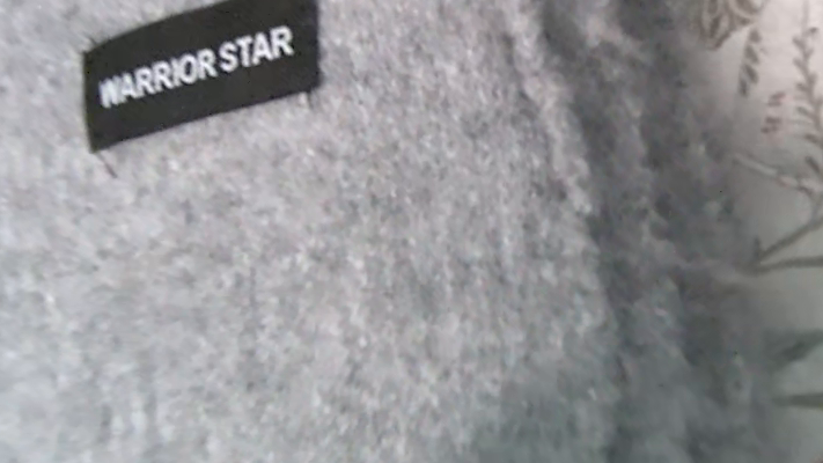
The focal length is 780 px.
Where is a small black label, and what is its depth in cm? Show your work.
Position in the image: (233, 56)
Endpoints: (188, 12), (216, 113)
Apparent size = sqrt((216 - 188)^2 + (113 - 12)^2) = 105 px
Physical size: about 1.7 cm
Depth = focal length * physical size / apparent size = 780 * 1.7 / 105 = 12.6 cm
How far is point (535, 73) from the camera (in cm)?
11.0
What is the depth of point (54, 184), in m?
0.148
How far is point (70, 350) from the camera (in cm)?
14.6
